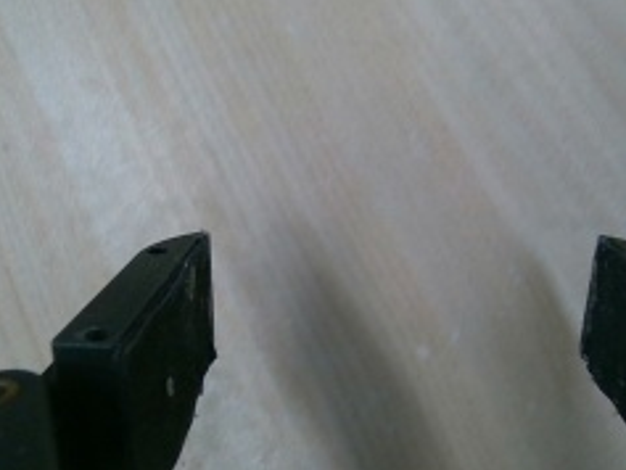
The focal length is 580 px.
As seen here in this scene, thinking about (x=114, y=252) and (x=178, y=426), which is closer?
(x=178, y=426)

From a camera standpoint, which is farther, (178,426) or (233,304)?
(233,304)

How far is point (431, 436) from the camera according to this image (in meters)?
0.116

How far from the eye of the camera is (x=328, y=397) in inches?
4.72

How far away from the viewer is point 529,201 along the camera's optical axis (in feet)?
0.383

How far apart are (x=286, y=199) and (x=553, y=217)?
0.184 ft

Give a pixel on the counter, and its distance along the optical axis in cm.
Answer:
(379, 69), 12.5 cm

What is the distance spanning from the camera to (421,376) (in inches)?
4.62

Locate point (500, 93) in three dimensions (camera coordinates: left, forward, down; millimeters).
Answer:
(-40, 120, -30)

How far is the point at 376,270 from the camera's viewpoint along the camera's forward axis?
0.396 ft

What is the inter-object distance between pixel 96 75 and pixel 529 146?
0.099 metres

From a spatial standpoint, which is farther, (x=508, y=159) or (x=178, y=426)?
(x=508, y=159)

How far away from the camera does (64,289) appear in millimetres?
132

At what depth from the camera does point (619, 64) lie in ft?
0.381

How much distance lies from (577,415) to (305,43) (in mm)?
97

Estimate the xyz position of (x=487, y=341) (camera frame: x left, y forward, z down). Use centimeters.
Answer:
(-3.6, 11.5, 2.2)

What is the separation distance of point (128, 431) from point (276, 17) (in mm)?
96

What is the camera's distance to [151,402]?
0.073 metres
